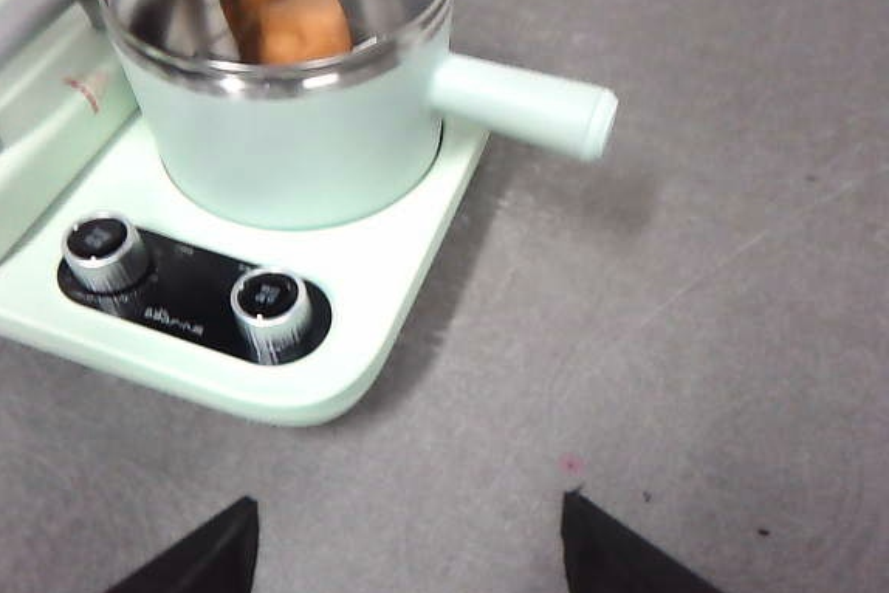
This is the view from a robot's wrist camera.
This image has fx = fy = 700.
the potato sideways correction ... Left by 53mm.
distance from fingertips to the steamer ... 218mm.
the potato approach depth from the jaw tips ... 237mm.
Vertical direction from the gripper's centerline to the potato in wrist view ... Up.
